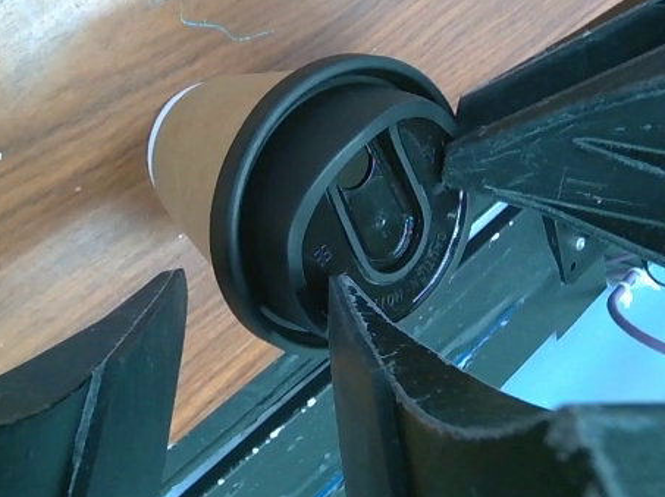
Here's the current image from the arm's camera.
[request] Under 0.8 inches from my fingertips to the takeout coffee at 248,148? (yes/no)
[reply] no
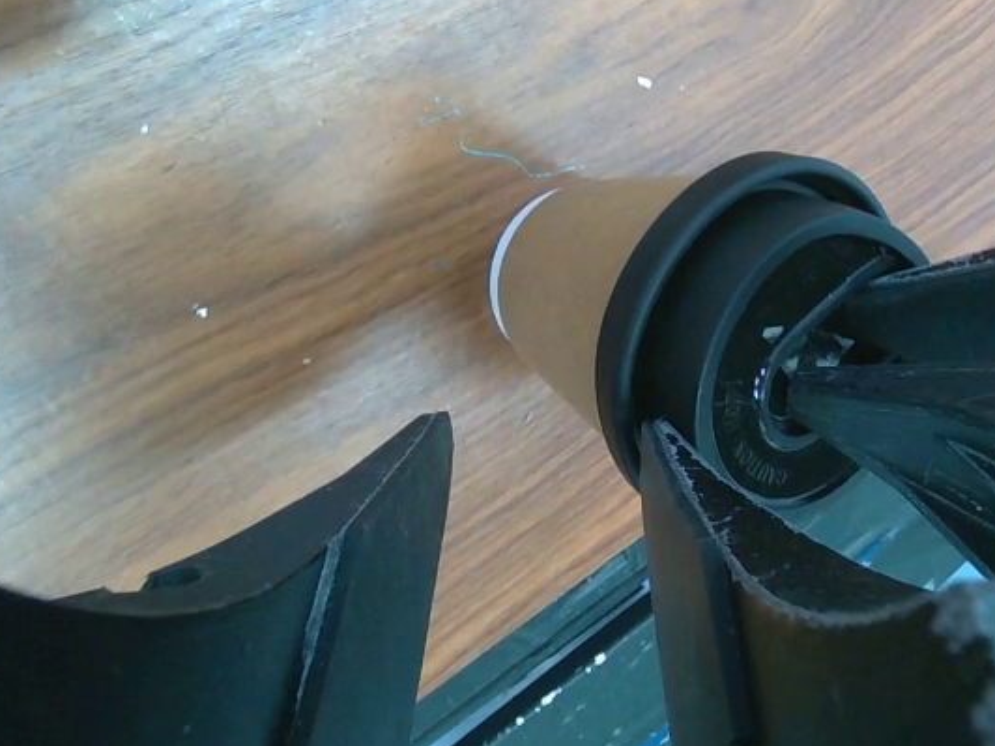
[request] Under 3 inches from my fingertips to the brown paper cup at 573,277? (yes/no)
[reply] yes
